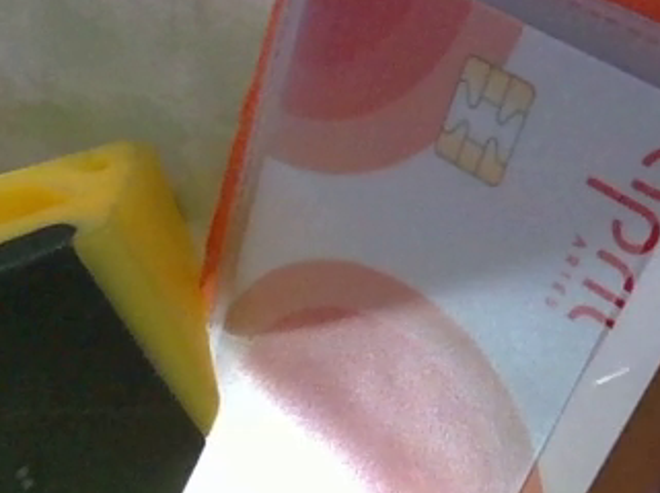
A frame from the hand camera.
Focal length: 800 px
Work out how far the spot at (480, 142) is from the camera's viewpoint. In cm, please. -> Around 9.2 cm
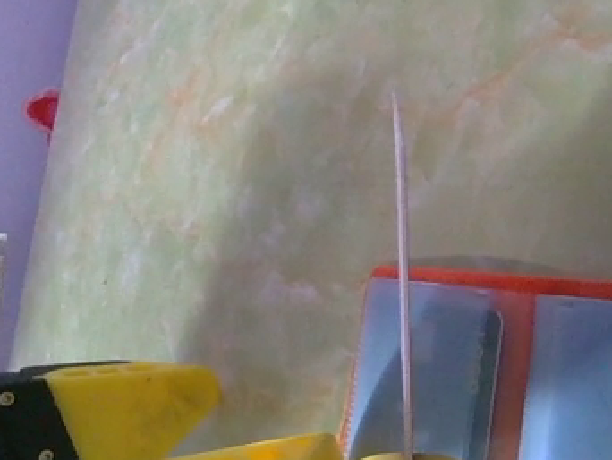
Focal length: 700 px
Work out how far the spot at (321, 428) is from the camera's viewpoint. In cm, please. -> Around 23.3 cm
